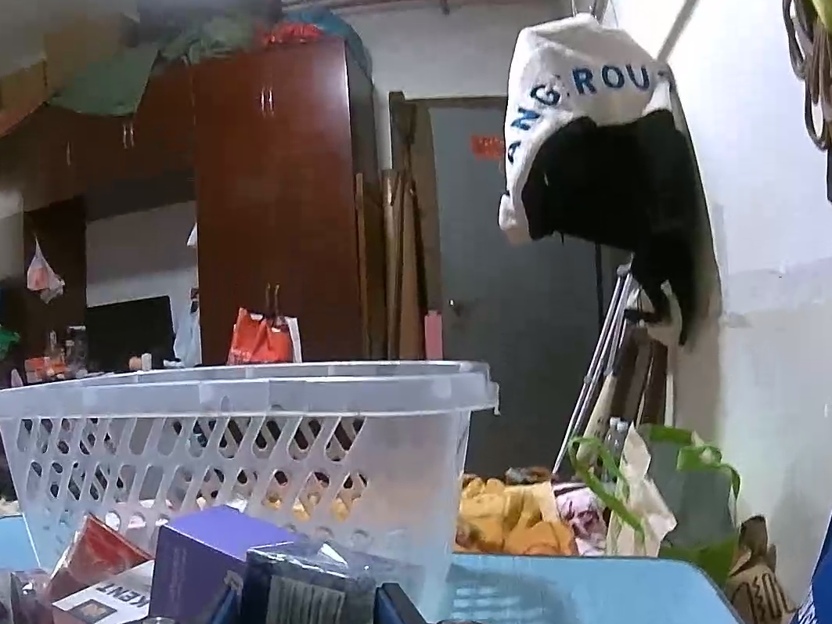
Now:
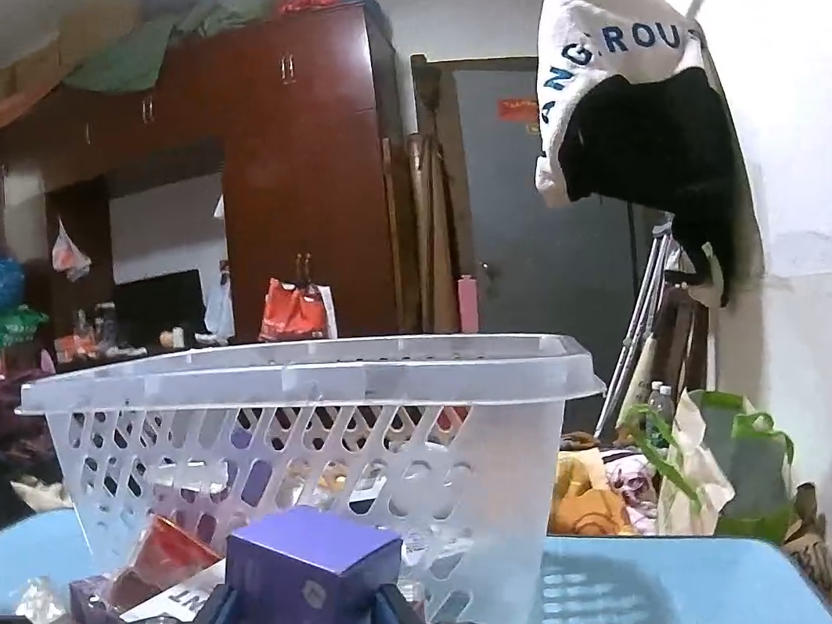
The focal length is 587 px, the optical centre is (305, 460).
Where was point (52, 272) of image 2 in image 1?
[27, 292]
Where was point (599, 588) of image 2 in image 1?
[508, 600]
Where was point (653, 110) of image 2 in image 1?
[618, 151]
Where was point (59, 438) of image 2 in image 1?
[10, 444]
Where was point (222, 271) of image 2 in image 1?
[193, 299]
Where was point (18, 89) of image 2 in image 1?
[2, 106]
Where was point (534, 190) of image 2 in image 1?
[497, 228]
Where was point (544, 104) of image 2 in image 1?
[510, 144]
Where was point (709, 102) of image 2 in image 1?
[674, 143]
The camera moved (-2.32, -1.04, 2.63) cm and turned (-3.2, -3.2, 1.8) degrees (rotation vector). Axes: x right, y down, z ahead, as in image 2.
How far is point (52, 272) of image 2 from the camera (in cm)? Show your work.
Same point in image 1: (27, 292)
Lens distortion: too large to triangulate
Estimated depth ≈ 301.8 cm
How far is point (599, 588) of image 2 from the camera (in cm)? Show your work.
Same point in image 1: (508, 600)
Lens distortion: too large to triangulate
Estimated depth ≈ 27.9 cm
